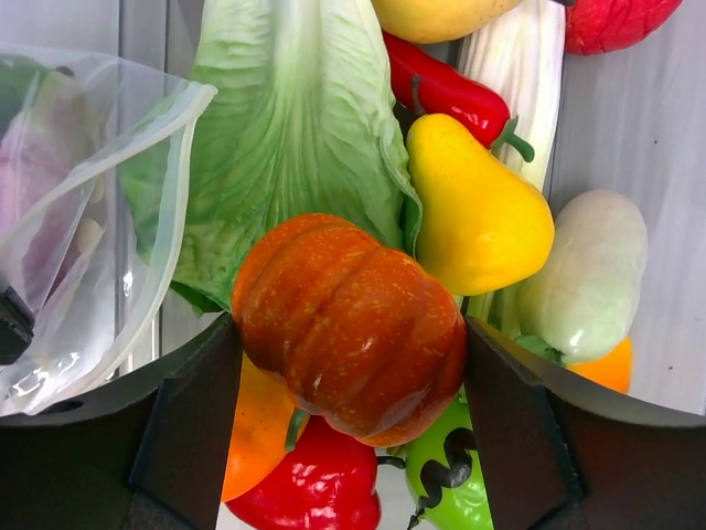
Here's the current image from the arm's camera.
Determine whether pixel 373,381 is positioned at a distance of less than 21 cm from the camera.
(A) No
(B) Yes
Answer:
(B) Yes
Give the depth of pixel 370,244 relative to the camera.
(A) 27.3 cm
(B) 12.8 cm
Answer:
(B) 12.8 cm
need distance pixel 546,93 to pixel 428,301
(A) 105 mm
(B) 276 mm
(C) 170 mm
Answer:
(C) 170 mm
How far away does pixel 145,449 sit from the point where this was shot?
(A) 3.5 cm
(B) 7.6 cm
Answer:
(B) 7.6 cm
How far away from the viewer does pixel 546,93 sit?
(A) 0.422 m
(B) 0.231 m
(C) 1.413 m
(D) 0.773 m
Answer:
(B) 0.231 m
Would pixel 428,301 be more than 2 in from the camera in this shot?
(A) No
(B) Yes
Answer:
(B) Yes
